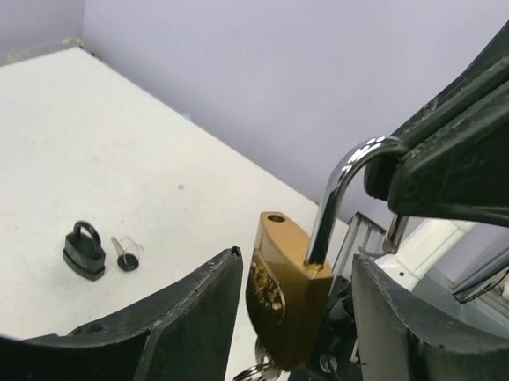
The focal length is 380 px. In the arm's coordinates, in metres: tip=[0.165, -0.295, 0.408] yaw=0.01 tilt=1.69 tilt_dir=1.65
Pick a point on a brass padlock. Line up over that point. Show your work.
Brass padlock: at (290, 277)
Spot straight below the gripper: below the picture
Gap right in the picture ≈ -0.015 m
Gap up in the picture ≈ -0.037 m (measured in the arm's xy plane; from this camera angle, the point appears above the landing spot)
Picture right, in the arm's axes = (cos(yaw), sin(yaw)) = (cos(0.01), sin(0.01)) = (1.000, 0.010)
Picture up, in the arm's axes = (-sin(yaw), cos(yaw)) = (-0.010, 1.000)
Move = gap right × picture right + gap up × picture up = -0.015 × (1.000, 0.010) + (-0.037) × (-0.010, 1.000) = (-0.015, -0.037) m
Goal = tip + move = (0.165, -0.295) + (-0.015, -0.037) = (0.150, -0.332) m
Distance to move = √((-0.015)² + (-0.037)²) = 0.040 m
Lined up before the move (within 0.02 m)? 0.040 ≥ 0.02, so no
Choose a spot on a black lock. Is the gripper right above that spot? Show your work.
Black lock: at (83, 248)
Spot straight below the gripper: below the picture
Gap right in the picture ≈ -0.135 m
Gap up in the picture ≈ 0.218 m
Picture right, in the arm's axes = (cos(yaw), sin(yaw)) = (cos(0.01), sin(0.01)) = (1.000, 0.010)
Picture up, in the arm's axes = (-sin(yaw), cos(yaw)) = (-0.010, 1.000)
Move = gap right × picture right + gap up × picture up = -0.135 × (1.000, 0.010) + 0.218 × (-0.010, 1.000) = (-0.137, 0.217) m
Goal = tip + move = (0.165, -0.295) + (-0.137, 0.217) = (0.028, -0.078) m
Distance to move = √((-0.137)² + 0.217²) = 0.257 m
Lined up (within 0.02 m)? 0.257 ≥ 0.02, so no
